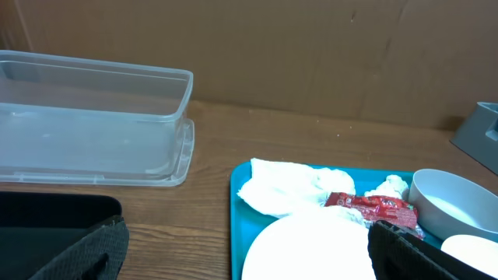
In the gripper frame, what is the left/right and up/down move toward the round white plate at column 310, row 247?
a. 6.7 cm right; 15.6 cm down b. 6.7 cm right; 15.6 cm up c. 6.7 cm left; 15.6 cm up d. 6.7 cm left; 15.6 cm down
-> a
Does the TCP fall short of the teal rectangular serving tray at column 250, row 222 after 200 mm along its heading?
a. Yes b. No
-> b
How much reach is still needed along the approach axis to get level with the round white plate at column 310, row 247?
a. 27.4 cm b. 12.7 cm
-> b
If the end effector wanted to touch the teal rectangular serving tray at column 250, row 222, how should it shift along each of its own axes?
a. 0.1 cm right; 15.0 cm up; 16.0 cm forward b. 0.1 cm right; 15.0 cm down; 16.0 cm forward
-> b
